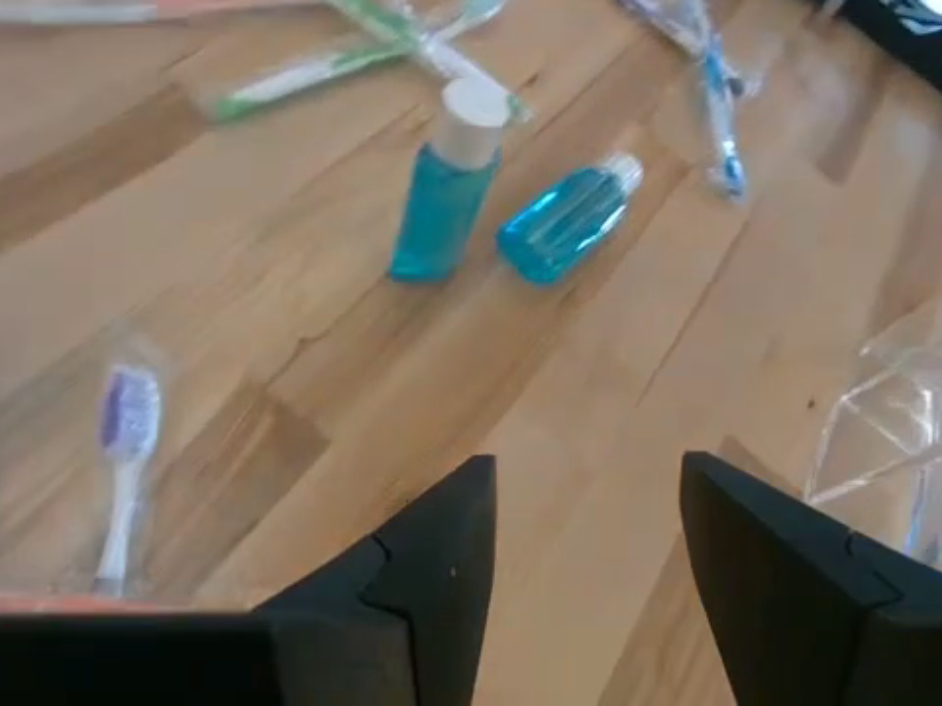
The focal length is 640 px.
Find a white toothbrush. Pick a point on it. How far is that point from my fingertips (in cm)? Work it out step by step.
Where the fingertips would meet: at (596, 470), depth ≈ 11.0 cm
White toothbrush: at (134, 395), depth ≈ 21.2 cm
Ahead = object depth − fingertip depth = 21.2 − 11.0 = 10.2 cm
Right of the fingertips ≈ -14.6 cm
Down from the fingertips ≈ -0.7 cm
Straight-line distance = √(ahead² + right² + down²) = √(10.2² + (-14.6)² + (-0.7)²) = 17.8 cm
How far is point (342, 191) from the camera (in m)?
0.282
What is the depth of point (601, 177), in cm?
31.1
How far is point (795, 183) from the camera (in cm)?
40.4
